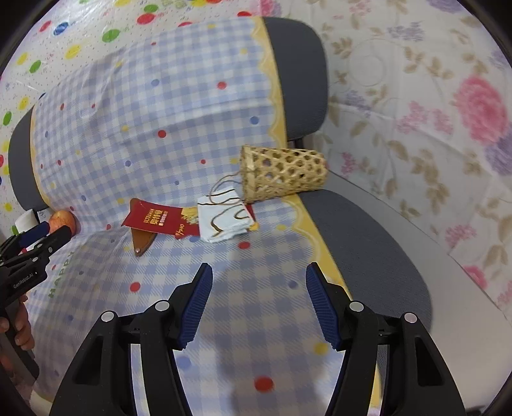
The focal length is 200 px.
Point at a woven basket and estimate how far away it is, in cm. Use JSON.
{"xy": [271, 172], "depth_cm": 27.8}
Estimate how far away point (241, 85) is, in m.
0.273
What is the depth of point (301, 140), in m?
0.349
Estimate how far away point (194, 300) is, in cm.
8.3
